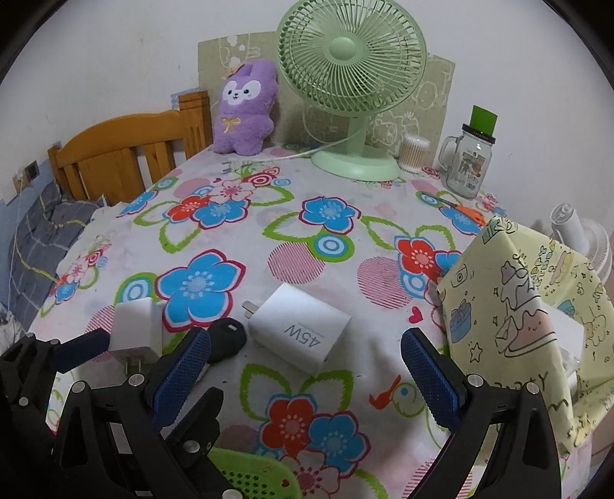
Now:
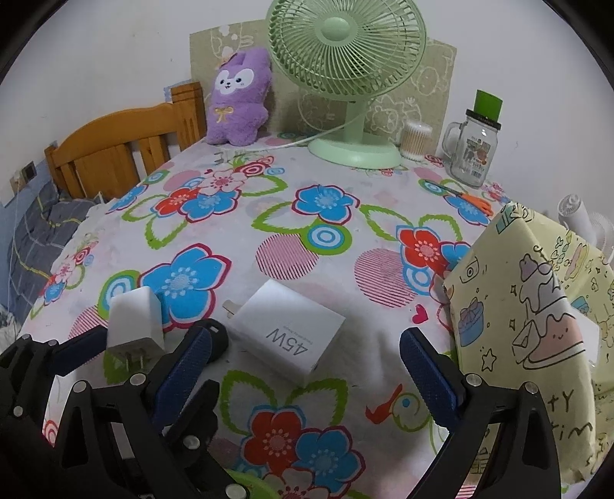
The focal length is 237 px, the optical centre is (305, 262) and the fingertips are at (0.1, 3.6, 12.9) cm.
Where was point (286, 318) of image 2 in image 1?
[300, 316]
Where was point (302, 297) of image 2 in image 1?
[313, 298]
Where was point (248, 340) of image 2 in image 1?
[266, 336]
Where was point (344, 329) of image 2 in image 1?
[350, 327]
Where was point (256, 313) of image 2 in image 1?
[273, 311]
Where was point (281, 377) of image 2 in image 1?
[295, 368]
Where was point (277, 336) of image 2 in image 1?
[294, 331]
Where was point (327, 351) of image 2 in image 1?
[335, 345]
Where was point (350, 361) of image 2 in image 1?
[355, 354]
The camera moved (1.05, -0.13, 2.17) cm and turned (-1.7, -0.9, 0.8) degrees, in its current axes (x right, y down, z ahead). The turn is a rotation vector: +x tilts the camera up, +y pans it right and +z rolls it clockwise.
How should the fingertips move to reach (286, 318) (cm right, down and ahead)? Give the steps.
Match in image 1: (300, 316)
Lens distortion: small
Corrected for the turn = (300, 316) rotated by (1.7, 0.9, -0.8) degrees = (304, 309)
Parallax in x = 304 - 286 = 18 px
Pixels from centre = 304 - 305 = -1 px
Depth = (focal length * move right - pixels from centre * move ahead) / parallax = (237 * 1.05 - (-1) * 2.17) / 18 = (248.85 - (-2.17)) / 18 = 251.02 / 18 = 13.9 cm
Right of the camera = (x - centre x) * depth / focal length = (286 - 305) * 13.9 / 237 = -1.1 cm
Down from the camera = (y - centre y) * depth / focal length = (318 - 262) * 13.9 / 237 = 3.3 cm
Offset = (right, down, depth) - fingertips = (-1.1, 3.3, 13.9) - (0.1, 3.6, 12.9) = (-1.2, -0.3, 1.0) cm
Would closing now pinch that exact spot? maybe
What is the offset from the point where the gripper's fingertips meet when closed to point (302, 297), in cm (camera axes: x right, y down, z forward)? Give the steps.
Match in image 1: (313, 298)
Lens distortion: small
Corrected for the turn = (313, 298) rotated by (1.7, 0.9, -0.8) degrees = (317, 291)
Parallax in x = 317 - 302 = 15 px
Pixels from centre = 317 - 305 = 12 px
Depth = (focal length * move right - pixels from centre * move ahead) / parallax = (237 * 1.05 - 12 * 2.17) / 15 = (248.85 - 26.04) / 15 = 222.81 / 15 = 14.9 cm
Right of the camera = (x - centre x) * depth / focal length = (302 - 305) * 14.9 / 237 = -0.2 cm
Down from the camera = (y - centre y) * depth / focal length = (297 - 262) * 14.9 / 237 = 2.2 cm
Offset = (right, down, depth) - fingertips = (-0.2, 2.2, 14.9) - (0.1, 3.6, 12.9) = (-0.3, -1.4, 2.0) cm
Would closing now pinch that exact spot? no
